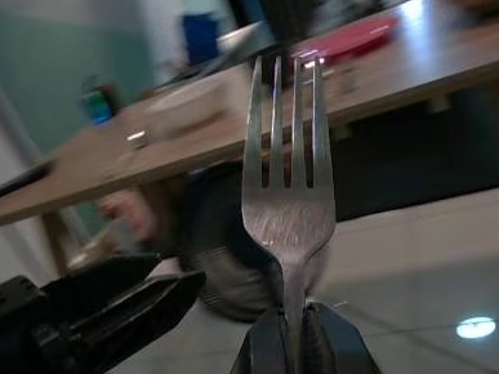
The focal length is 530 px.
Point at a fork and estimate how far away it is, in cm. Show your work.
Pixel: (289, 219)
Opposite edges: (243, 210), (334, 210)
Apparent span = 334 - 243 = 91 px
True span: about 2.3 cm
Distance from the camera = focal length * true span / apparent span = 530 * 2.3 / 91 = 13.4 cm
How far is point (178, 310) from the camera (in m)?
0.245
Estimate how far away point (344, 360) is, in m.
0.081
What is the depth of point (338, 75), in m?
0.821
